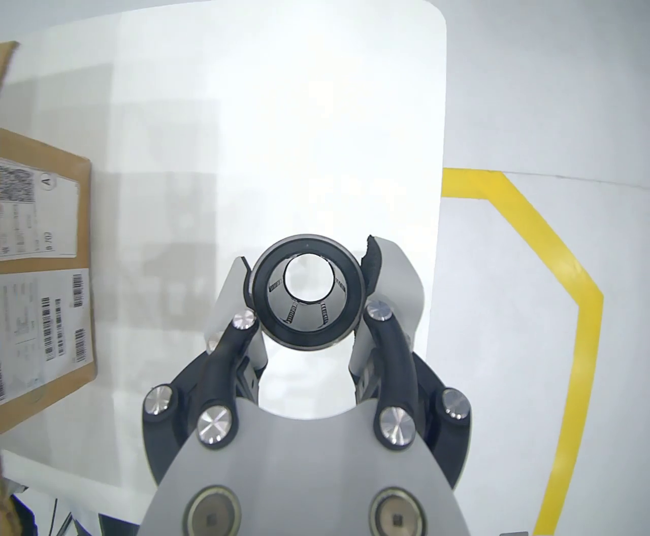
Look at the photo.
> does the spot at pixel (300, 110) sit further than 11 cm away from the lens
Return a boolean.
True
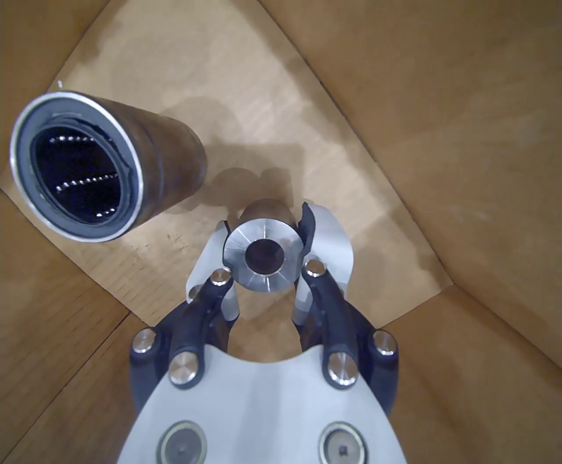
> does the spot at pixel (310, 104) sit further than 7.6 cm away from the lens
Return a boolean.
True
